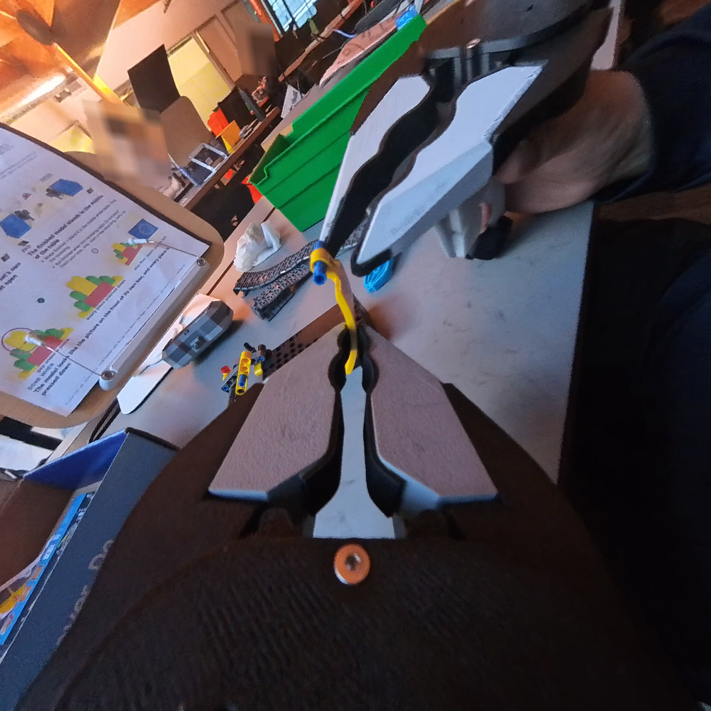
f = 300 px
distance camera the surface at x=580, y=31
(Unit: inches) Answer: Roughly 4.4 inches from the viewpoint.
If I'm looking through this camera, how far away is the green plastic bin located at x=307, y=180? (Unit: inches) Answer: It's 16.5 inches away.
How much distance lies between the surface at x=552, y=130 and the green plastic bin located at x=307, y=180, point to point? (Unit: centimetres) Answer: Somewhere around 34.7 centimetres.
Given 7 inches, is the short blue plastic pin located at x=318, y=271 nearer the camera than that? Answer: Yes.
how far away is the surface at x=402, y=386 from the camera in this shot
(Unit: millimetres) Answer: Its depth is about 94 millimetres.
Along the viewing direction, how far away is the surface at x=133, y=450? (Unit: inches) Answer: Roughly 10.6 inches from the viewpoint.
